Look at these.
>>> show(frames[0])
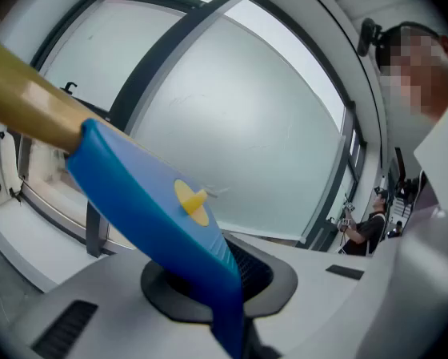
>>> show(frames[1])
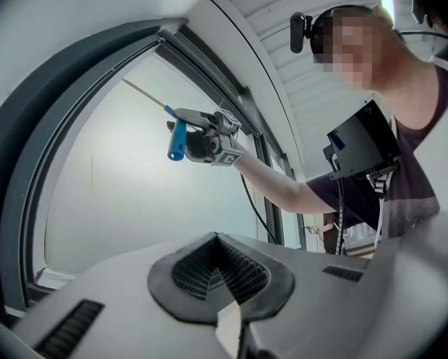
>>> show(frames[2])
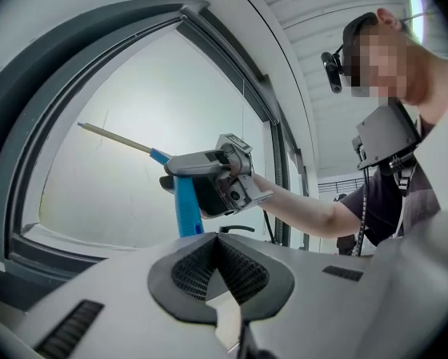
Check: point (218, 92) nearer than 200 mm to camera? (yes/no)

no

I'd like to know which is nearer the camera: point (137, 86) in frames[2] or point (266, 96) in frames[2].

It's point (137, 86) in frames[2].

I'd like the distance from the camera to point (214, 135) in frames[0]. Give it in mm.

586 mm, roughly.

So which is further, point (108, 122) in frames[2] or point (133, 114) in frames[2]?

Looks like point (133, 114) in frames[2].

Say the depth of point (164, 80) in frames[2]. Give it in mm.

Around 261 mm.

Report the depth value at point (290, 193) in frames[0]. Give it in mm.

I'd say 913 mm.

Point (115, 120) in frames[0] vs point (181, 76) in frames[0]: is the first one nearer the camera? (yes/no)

yes

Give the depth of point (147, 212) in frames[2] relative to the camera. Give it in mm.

About 227 mm from the camera.

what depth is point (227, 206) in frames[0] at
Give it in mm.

719 mm.

